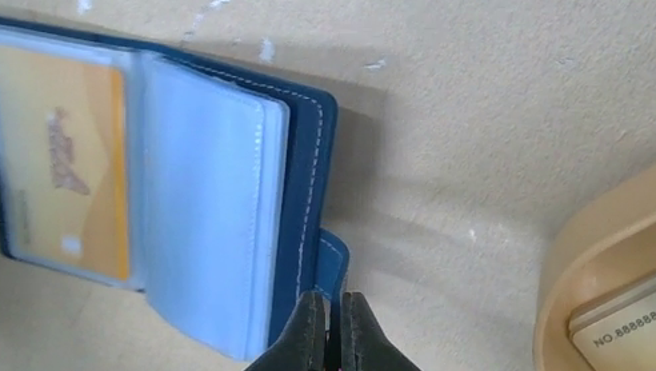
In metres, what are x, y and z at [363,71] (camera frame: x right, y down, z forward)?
(0.011, -0.035, 0.186)

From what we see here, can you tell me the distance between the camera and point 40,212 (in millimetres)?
236

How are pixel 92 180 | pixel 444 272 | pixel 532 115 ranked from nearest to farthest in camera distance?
1. pixel 532 115
2. pixel 444 272
3. pixel 92 180

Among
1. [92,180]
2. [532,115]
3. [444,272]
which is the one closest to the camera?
[532,115]

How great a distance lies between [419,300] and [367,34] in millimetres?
92

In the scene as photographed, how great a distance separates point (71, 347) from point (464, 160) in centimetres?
20.6

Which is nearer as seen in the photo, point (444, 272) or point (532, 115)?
point (532, 115)

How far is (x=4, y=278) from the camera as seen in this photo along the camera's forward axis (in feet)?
0.89

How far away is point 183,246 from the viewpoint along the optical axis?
0.672ft

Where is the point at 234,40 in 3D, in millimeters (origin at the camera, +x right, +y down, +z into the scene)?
(-31, -47, 198)

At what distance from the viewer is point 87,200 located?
225 millimetres

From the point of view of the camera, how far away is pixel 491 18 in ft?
0.56

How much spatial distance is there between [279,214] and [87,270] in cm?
10.7

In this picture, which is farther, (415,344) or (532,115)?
(415,344)

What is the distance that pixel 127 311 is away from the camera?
0.25 m

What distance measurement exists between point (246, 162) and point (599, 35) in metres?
0.11

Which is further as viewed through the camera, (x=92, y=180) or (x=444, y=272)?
(x=92, y=180)

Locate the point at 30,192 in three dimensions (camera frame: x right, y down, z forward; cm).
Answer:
(-11.9, 0.3, 23.4)

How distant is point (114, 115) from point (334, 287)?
9.8 centimetres

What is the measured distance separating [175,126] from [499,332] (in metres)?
0.13

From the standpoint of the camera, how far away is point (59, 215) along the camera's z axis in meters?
0.23

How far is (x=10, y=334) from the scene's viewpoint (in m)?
0.28

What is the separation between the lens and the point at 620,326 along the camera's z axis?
0.17 meters
